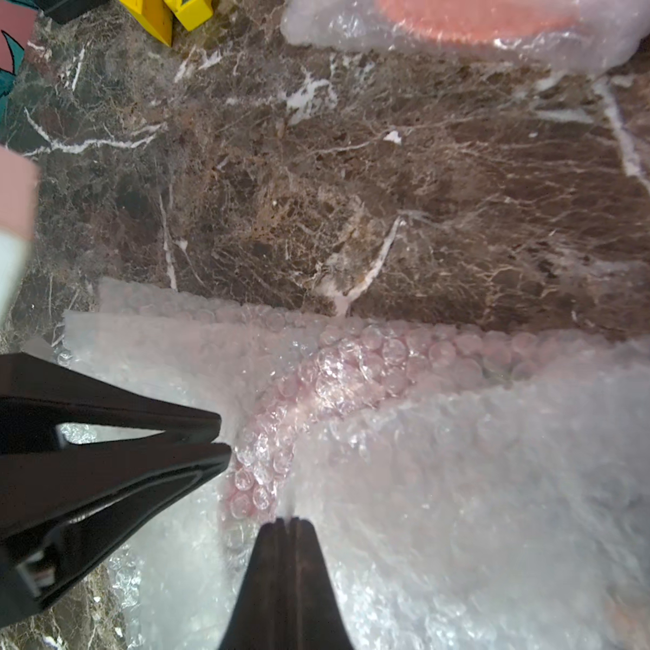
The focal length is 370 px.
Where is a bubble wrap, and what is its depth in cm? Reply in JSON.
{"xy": [576, 34], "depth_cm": 12.9}
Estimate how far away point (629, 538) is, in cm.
11.7
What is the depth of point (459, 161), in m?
0.166
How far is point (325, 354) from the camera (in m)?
0.182
